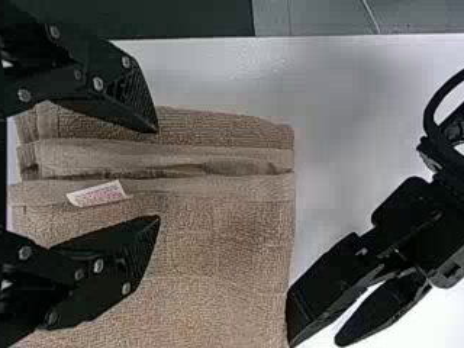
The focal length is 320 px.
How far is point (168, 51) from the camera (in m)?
0.221
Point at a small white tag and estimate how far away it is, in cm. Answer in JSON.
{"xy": [106, 193], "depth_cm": 20.0}
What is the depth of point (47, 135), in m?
0.190
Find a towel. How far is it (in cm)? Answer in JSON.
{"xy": [212, 183], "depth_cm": 22.0}
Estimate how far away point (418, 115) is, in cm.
32.1
